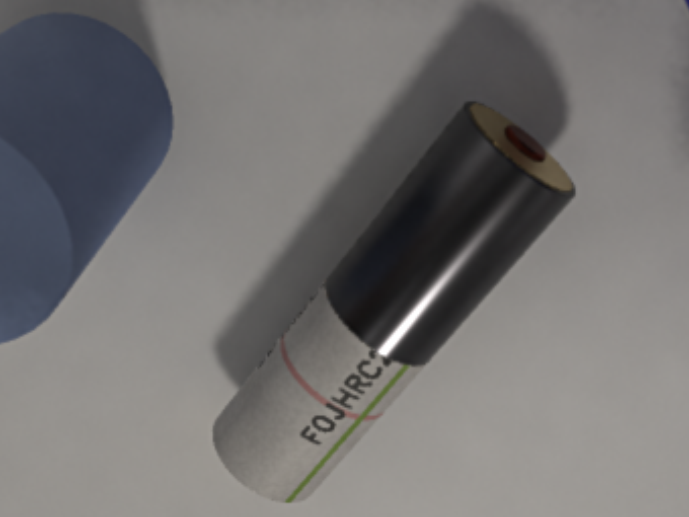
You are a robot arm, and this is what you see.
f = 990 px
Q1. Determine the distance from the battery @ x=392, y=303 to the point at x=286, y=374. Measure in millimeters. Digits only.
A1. 22

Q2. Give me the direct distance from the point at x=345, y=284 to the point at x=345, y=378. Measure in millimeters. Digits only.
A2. 14

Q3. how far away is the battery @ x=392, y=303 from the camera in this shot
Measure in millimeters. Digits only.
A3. 144

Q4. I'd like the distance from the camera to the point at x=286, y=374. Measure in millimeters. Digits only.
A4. 155

